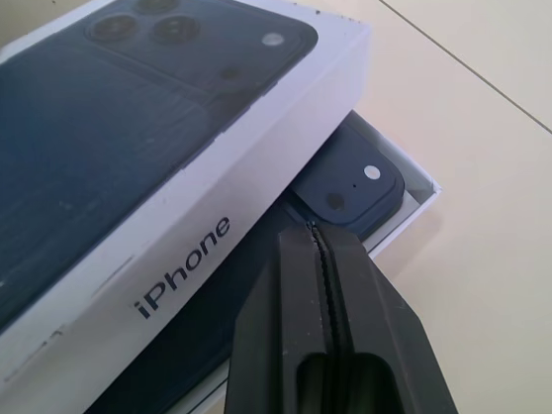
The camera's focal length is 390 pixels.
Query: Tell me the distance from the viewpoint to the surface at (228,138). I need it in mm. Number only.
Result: 92
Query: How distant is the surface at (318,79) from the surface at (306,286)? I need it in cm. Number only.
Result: 6.1
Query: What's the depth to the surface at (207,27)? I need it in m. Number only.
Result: 0.127
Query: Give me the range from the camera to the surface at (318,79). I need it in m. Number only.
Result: 0.104
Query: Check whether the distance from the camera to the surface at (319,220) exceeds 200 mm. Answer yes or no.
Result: no
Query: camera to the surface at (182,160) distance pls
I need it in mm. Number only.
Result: 88
